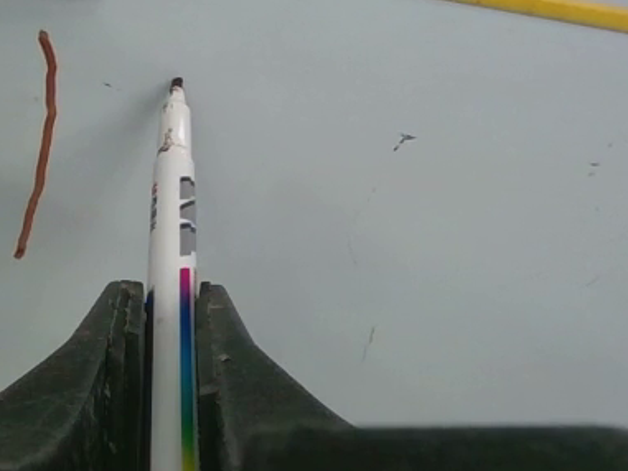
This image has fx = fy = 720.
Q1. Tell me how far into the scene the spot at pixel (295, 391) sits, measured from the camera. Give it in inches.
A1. It's about 4 in away.

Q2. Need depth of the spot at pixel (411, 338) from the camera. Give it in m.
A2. Close to 0.29 m.

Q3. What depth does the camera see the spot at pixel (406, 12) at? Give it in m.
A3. 0.21 m.

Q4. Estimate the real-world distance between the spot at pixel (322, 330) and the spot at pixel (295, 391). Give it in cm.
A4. I get 18 cm.

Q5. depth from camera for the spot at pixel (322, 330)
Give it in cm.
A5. 27 cm from the camera.

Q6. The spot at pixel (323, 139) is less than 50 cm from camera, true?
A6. yes

